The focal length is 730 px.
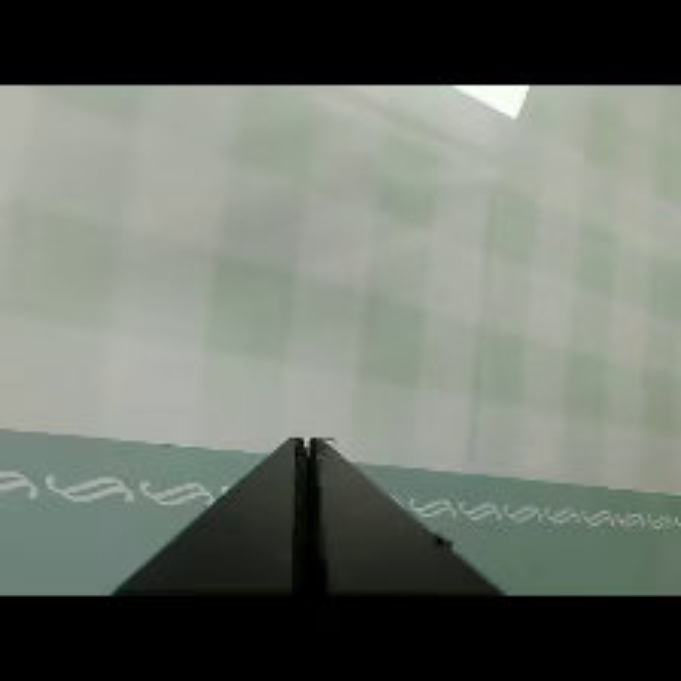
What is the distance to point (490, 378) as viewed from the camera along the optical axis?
0.39 metres

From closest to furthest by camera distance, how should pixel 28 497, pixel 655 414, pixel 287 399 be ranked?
pixel 28 497, pixel 287 399, pixel 655 414

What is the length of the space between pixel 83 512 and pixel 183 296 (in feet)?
0.29

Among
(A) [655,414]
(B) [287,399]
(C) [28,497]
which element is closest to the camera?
(C) [28,497]

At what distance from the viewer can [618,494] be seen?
1.481 ft

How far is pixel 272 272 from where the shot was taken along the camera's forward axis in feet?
1.03

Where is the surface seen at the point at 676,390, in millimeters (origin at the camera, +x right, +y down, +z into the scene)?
(243, 26, 494)

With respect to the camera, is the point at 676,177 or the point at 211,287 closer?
the point at 211,287

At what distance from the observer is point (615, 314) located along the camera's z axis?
456mm

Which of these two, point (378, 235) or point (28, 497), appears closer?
point (28, 497)

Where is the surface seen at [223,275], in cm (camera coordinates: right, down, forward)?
(-3.8, -3.2, 29.9)

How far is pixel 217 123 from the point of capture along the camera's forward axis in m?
0.30

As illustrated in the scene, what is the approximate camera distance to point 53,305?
26.0 centimetres

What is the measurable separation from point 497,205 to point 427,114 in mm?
65

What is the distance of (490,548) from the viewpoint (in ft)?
1.26

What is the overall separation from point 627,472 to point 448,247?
200mm

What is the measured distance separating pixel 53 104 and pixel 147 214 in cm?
5.0

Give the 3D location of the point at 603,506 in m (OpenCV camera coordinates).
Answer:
(0.173, 0.093, 0.441)

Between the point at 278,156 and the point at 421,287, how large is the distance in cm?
9.8

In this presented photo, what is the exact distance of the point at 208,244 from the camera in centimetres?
29.6

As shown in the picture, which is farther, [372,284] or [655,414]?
[655,414]

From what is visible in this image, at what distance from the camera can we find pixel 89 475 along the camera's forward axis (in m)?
0.27
